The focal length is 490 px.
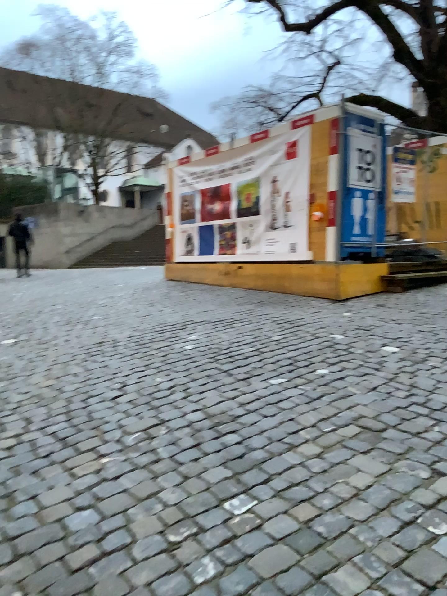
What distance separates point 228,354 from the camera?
4500mm

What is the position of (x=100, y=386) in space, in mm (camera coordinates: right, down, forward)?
(-931, 723, 3758)

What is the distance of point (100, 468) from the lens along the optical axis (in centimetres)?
255

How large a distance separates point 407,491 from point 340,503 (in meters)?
0.33

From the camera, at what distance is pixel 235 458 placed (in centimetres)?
259

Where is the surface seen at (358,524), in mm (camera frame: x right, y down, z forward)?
(557, 952, 2023)

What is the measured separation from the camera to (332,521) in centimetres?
205

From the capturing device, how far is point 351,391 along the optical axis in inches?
137

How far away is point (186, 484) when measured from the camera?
2367mm

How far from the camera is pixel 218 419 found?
3.09 m

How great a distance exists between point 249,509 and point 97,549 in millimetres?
643

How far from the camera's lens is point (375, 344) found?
15.1 ft

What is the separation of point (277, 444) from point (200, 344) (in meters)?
2.19

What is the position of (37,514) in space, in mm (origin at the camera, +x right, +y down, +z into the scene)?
(-818, 985, 2180)

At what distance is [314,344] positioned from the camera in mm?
4715

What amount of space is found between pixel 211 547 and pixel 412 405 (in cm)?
182

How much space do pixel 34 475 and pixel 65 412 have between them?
2.62 ft
